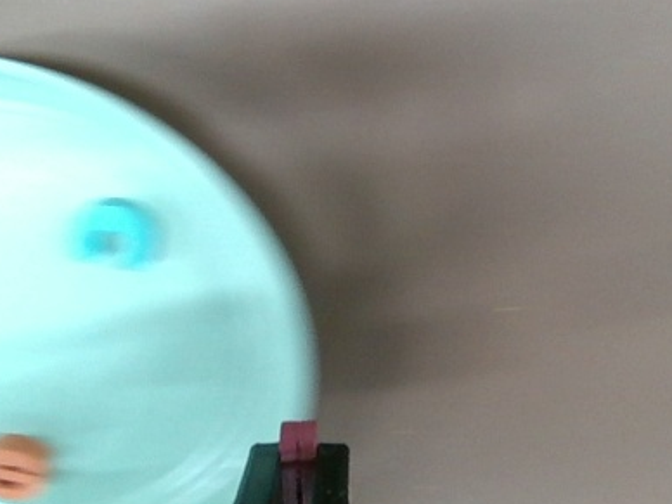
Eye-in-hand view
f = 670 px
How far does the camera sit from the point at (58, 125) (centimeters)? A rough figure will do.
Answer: 20
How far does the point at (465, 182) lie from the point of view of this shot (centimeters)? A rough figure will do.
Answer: 22
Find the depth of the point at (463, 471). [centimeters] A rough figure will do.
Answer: 26
